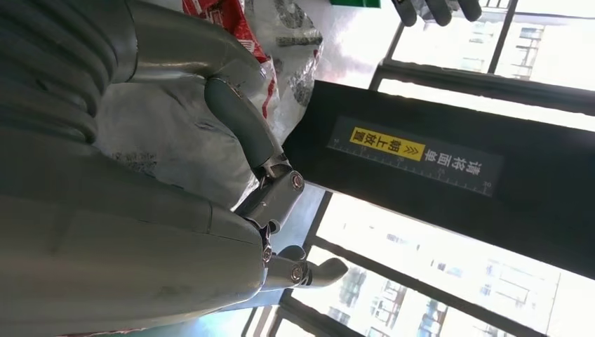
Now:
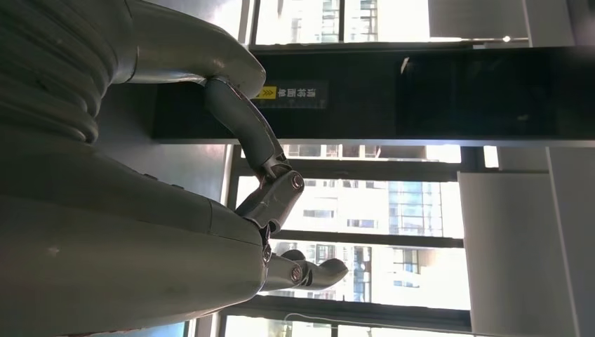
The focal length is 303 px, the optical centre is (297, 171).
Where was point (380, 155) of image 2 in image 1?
hidden
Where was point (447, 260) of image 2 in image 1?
out of view
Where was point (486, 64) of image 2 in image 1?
out of view
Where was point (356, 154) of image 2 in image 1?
hidden
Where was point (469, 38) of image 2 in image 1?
out of view
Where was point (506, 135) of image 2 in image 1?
out of view
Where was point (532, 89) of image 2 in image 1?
out of view
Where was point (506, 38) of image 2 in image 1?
out of view
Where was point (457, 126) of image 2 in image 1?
out of view
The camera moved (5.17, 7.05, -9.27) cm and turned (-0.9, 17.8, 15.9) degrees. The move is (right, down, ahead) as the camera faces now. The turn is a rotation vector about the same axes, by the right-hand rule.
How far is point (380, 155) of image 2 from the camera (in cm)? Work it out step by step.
In image 1: hidden, so can't triangulate
Depth by eye ~ 219.4 cm
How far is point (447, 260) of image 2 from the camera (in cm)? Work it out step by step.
In image 1: out of view, so can't triangulate
Depth by eye ~ 192.7 cm
